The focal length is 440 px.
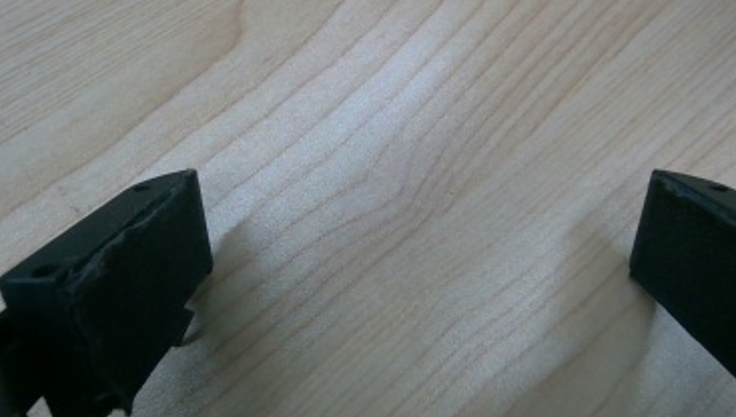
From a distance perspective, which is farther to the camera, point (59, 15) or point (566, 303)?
point (59, 15)

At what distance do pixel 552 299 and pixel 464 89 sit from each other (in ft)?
0.184

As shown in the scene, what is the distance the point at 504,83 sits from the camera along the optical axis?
0.366ft

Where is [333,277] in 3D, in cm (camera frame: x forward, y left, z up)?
(9.5, 0.7, -1.5)

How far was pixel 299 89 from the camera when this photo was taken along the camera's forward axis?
0.371 ft

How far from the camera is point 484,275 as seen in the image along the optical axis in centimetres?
9.4

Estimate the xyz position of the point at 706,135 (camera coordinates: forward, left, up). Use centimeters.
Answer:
(10.4, -8.5, 1.8)

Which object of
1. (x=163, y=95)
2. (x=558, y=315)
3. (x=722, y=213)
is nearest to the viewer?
(x=722, y=213)

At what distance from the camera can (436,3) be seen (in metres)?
0.122

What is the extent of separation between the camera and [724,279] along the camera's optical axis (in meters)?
0.064

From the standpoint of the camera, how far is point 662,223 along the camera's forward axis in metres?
0.075

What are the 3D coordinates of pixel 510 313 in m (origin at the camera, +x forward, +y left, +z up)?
(0.091, -0.030, -0.022)

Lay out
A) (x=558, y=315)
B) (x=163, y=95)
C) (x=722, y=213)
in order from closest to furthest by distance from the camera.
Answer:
(x=722, y=213) → (x=558, y=315) → (x=163, y=95)

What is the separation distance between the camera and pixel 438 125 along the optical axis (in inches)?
4.25

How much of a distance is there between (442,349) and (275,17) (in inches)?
3.88

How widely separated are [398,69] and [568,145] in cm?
4.8

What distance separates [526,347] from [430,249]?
0.028 m

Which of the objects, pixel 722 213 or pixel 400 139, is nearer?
pixel 722 213

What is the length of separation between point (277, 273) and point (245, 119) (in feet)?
0.135

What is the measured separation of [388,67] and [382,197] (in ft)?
0.123

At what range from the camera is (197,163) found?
0.107 m

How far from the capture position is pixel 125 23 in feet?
0.406

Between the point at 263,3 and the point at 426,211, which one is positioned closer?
the point at 426,211
